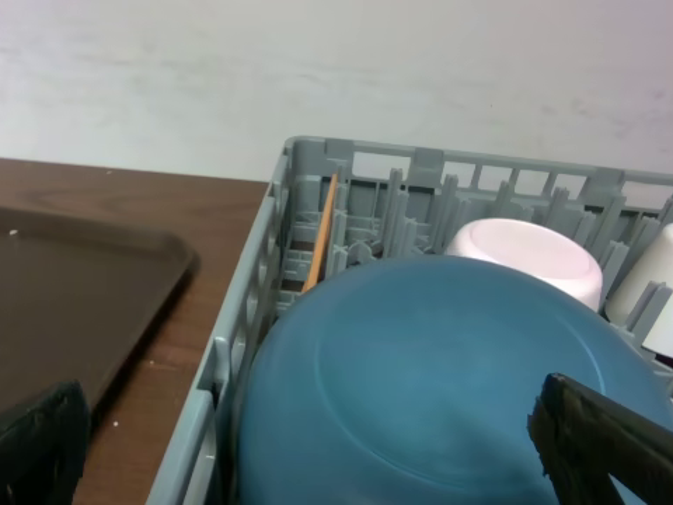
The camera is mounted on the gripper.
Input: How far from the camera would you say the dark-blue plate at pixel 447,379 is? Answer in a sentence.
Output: Relative to the camera, the dark-blue plate at pixel 447,379 sits at a depth of 0.185m.
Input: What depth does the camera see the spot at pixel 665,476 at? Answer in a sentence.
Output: The spot at pixel 665,476 has a depth from the camera of 0.066m.
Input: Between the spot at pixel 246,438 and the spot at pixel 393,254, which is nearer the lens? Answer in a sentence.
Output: Depth-wise, of the spot at pixel 393,254 and the spot at pixel 246,438, the nearer is the spot at pixel 246,438.
